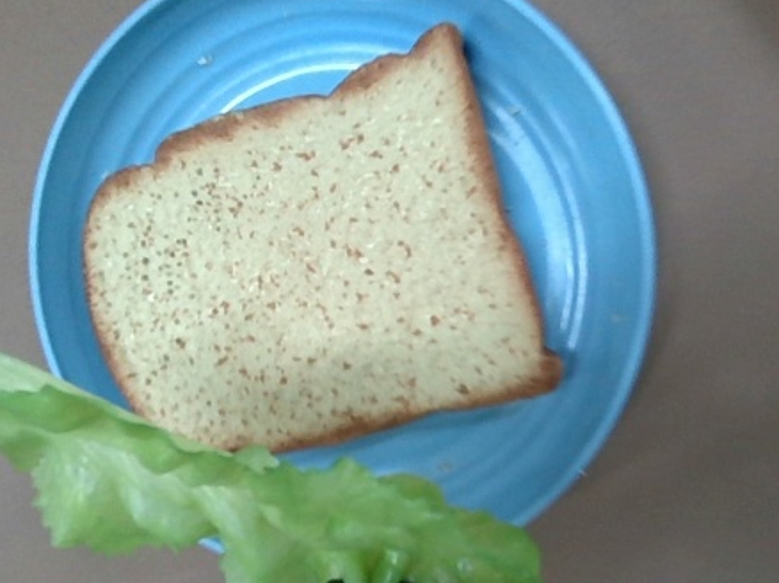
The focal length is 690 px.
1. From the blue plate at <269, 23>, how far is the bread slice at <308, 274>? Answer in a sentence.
The Euclidean distance from the blue plate at <269, 23> to the bread slice at <308, 274> measures 8.1 cm.
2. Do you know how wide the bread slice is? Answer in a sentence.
Width-wise, the bread slice comes in at 13.9 cm.
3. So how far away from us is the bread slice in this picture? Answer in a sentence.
The bread slice sits 21.8 cm from the camera.
